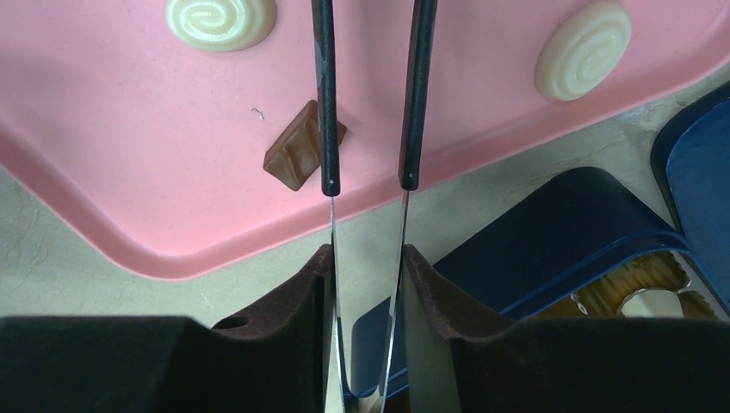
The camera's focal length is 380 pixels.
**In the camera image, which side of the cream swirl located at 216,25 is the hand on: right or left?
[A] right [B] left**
A

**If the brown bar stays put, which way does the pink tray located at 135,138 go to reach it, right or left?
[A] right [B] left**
A

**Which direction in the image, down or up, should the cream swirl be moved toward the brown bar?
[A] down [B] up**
A

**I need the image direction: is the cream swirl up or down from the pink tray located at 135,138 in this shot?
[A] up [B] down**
A

